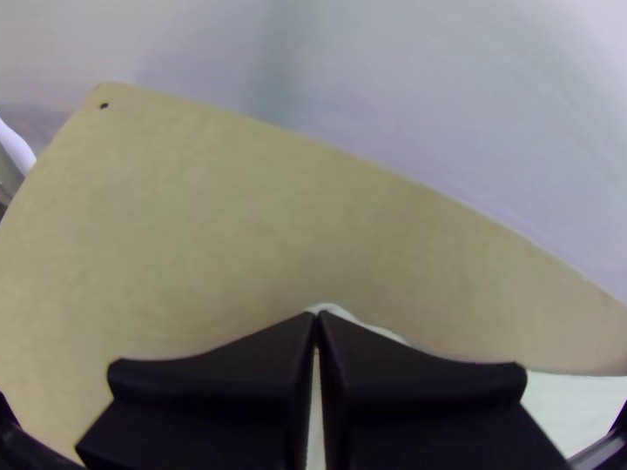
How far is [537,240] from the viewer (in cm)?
33.6

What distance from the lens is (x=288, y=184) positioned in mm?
178

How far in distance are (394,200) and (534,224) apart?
0.262m

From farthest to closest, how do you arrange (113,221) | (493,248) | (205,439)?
(493,248) > (113,221) > (205,439)

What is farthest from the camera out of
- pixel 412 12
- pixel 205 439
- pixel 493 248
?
pixel 493 248

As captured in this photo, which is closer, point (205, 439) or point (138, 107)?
point (205, 439)

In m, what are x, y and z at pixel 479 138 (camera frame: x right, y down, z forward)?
(0.159, -0.093, 0.246)

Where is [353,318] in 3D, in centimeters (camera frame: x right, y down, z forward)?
(2.1, 4.4, 15.3)

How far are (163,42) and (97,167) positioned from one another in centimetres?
15.1

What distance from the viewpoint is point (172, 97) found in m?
0.184

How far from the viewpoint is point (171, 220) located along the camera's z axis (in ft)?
0.490

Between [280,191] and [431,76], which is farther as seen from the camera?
[431,76]

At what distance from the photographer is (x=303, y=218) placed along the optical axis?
0.171 m

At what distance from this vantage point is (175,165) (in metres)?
0.163

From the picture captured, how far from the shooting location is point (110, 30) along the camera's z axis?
7.49 inches

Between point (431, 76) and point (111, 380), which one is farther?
point (431, 76)

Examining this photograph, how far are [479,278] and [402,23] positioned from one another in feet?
0.644

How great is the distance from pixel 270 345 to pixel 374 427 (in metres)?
0.035

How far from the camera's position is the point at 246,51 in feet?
0.723

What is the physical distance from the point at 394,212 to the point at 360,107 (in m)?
0.122

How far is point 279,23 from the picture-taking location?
0.636 ft

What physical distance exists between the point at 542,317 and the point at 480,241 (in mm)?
95

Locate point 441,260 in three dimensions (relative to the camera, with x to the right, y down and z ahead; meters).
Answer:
(0.084, 0.017, 0.186)
